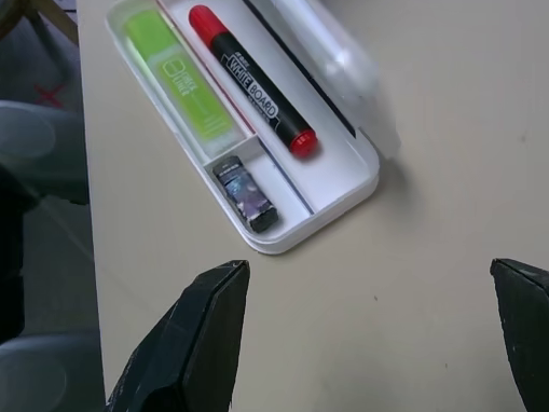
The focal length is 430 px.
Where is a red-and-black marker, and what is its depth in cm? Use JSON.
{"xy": [283, 117], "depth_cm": 24.6}
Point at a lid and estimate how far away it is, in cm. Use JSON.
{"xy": [151, 35], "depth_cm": 27.7}
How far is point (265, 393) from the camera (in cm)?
21.2
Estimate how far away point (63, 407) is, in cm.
34.7
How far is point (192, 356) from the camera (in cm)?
8.1
